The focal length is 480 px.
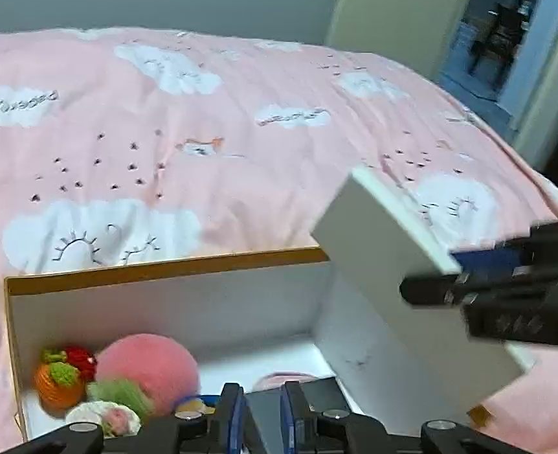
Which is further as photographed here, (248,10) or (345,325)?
(248,10)

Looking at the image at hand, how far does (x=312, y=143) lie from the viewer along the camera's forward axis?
0.84m

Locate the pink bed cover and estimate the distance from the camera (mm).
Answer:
[147,157], 656 mm

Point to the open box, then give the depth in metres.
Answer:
(159, 273), 0.362 metres

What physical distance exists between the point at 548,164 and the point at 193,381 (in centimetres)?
231.4

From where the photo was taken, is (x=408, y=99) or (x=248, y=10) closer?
(x=408, y=99)

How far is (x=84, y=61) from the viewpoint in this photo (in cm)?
82.5

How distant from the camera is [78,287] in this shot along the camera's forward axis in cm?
33.2

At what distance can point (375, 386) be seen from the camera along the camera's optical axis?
41.1 centimetres

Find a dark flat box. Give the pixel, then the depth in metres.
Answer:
[263, 417], 0.308 metres

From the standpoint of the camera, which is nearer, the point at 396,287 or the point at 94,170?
the point at 396,287

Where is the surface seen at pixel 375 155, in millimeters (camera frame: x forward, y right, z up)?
(865, 175, 133)

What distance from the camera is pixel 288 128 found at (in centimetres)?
87.8

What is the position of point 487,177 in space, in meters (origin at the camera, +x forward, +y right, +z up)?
(0.803, 0.369, 0.094)

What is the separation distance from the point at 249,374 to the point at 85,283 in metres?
0.18

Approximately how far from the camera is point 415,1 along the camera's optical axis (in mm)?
2296

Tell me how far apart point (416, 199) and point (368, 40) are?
1.90 metres

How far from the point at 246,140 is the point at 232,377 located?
0.47 metres

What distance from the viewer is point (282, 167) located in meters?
0.65

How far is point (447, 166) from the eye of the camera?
0.80 m

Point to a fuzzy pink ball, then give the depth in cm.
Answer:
[147, 370], 33.2 cm
